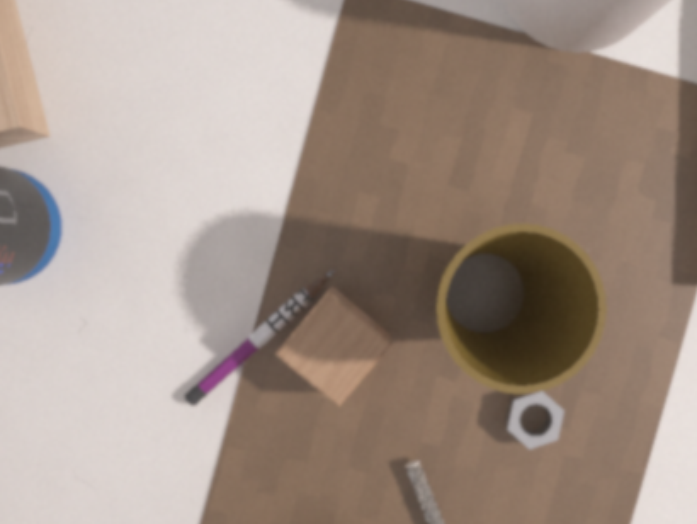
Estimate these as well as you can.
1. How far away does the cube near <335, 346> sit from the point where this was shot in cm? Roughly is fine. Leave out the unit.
38
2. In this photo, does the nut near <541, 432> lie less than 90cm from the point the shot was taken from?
yes
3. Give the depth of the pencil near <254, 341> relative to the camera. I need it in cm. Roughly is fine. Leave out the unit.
41
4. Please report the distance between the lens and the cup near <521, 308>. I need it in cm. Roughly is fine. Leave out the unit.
41
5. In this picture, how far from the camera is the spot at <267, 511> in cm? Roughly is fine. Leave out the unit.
42
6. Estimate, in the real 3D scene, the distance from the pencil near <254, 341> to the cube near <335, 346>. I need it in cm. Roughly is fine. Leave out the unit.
5
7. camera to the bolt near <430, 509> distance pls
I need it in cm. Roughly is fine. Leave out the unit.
41
